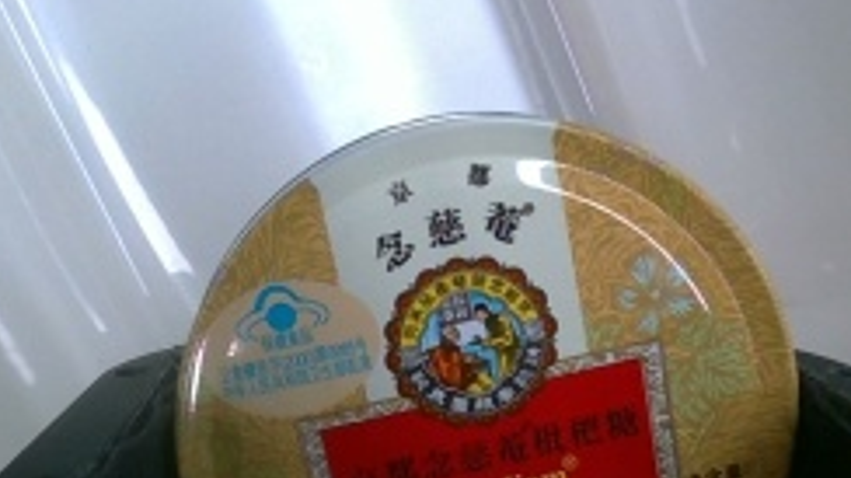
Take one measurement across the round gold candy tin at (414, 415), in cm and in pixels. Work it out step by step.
Real span ≈ 6.7 cm
Edges: (179, 415), (793, 415)
Apparent span = 793 − 179 = 614 px
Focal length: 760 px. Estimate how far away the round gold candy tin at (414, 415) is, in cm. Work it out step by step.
Depth = focal length × real span ÷ apparent span = 760 × 6.7 ÷ 614 = 8.3 cm
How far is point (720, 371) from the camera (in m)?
0.082
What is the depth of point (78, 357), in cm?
22.4
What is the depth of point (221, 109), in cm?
22.1
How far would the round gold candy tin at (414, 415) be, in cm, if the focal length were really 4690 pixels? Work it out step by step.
Depth = focal length × real span ÷ apparent span = 4690 × 6.7 ÷ 614 = 51.2 cm
